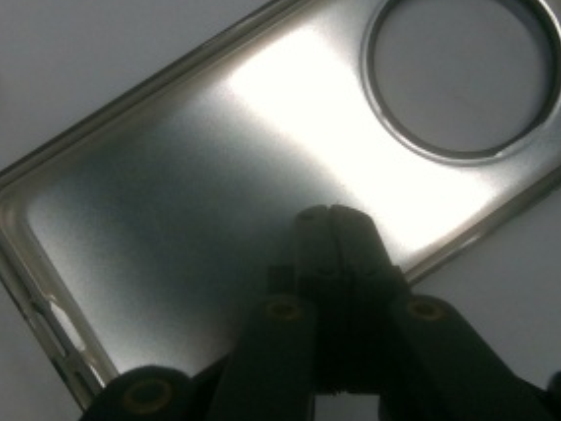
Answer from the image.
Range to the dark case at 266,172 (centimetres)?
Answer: 11.6cm, roughly.
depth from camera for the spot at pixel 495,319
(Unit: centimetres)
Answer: Approximately 11.2cm.
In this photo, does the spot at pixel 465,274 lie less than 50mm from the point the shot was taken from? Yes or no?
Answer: no
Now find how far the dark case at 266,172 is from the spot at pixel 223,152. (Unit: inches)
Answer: About 0.5in apart.
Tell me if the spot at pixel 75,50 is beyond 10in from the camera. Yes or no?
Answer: no
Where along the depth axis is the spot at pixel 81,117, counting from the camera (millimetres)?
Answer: Close to 118mm.
